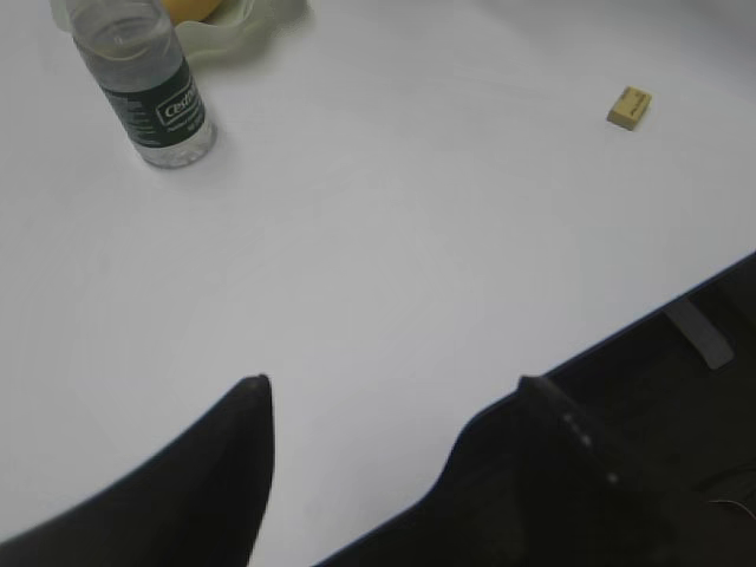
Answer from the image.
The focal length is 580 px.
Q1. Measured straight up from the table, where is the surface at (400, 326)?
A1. 0.0 in

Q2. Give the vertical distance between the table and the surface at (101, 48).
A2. 4.0 in

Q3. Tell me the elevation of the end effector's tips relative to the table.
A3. 8.2 in

